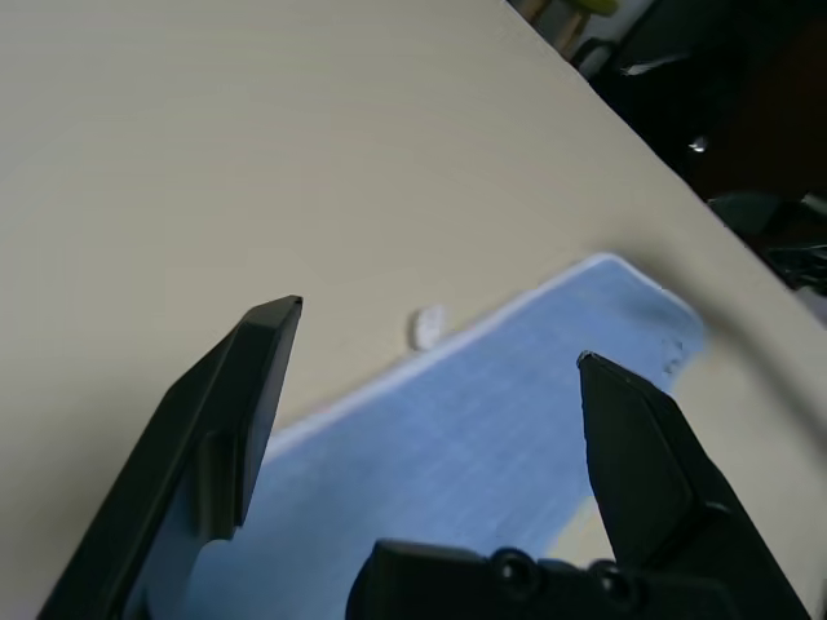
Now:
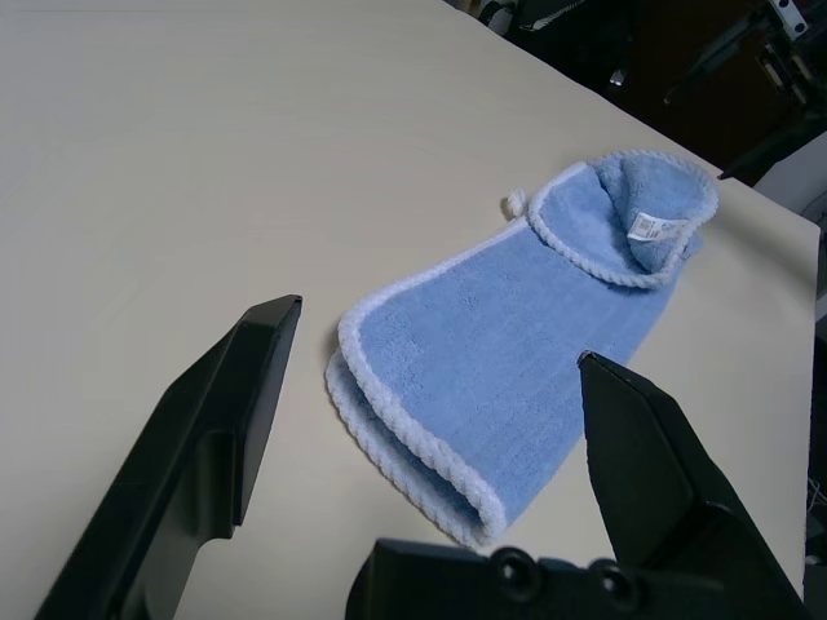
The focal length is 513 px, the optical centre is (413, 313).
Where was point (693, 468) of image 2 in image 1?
on the gripper
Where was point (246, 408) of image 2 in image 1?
on the gripper
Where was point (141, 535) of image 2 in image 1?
on the gripper
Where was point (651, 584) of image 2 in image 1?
on the gripper
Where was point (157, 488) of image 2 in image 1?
on the gripper
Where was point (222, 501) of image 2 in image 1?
on the gripper
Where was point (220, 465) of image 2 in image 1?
on the gripper
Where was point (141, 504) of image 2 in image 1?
on the gripper
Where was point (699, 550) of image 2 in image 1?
on the gripper
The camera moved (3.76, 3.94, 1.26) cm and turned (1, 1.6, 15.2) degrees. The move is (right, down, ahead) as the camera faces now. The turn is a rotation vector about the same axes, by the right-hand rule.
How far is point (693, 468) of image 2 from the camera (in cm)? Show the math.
Same point in image 1: it moves with the camera, so can't triangulate
Depth by eye ≈ 8.6 cm
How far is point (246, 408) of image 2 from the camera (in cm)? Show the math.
Same point in image 1: it moves with the camera, so can't triangulate
Depth by eye ≈ 8.5 cm
